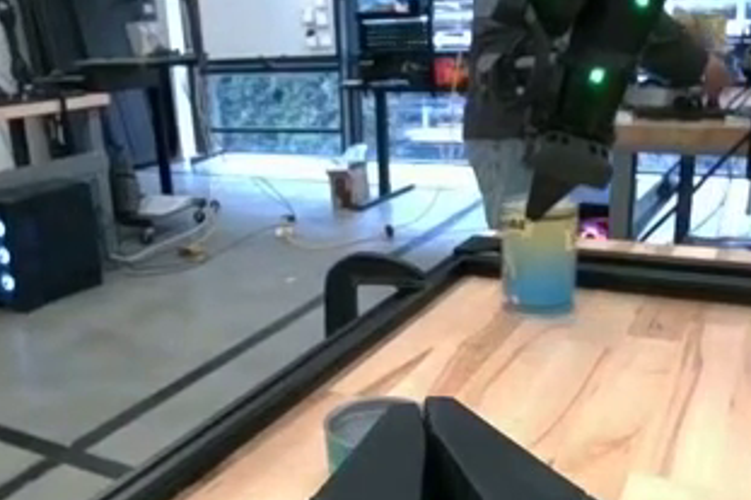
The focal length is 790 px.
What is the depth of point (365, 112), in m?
5.30
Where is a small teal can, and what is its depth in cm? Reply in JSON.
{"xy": [539, 242], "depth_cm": 68.4}
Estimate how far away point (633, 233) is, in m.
2.36
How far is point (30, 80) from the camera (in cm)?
376.1
